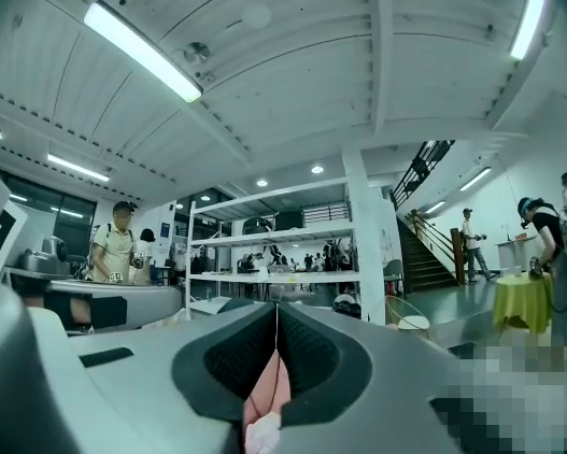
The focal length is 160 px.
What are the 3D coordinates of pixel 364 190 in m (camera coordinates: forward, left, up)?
(1.679, -0.897, 0.400)

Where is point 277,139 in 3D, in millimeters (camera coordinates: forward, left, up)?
(2185, 91, 1272)

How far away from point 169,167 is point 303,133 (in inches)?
96.08

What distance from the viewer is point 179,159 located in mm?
2384

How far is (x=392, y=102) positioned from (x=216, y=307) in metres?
3.199

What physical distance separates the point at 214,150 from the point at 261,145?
0.748 metres

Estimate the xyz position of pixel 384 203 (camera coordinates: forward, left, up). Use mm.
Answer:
(3387, -2330, 532)

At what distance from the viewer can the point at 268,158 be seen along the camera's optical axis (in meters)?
2.382

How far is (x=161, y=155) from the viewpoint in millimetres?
2183

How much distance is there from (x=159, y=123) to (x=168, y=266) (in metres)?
4.596

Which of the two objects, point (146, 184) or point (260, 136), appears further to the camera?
point (146, 184)

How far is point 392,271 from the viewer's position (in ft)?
8.525

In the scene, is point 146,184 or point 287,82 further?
point 146,184

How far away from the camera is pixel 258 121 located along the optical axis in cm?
183.0

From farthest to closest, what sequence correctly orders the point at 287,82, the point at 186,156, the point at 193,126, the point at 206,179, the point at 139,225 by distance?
the point at 139,225 > the point at 206,179 > the point at 186,156 > the point at 193,126 > the point at 287,82

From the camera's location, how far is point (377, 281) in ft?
4.676

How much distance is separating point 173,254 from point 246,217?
4191 mm

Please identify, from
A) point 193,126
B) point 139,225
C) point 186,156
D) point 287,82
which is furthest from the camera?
point 139,225

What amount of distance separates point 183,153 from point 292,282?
254.4cm

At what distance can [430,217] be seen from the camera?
4.106m

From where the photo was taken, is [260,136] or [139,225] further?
[139,225]

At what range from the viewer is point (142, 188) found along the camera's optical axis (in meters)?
3.057

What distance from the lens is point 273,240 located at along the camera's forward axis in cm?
187.3
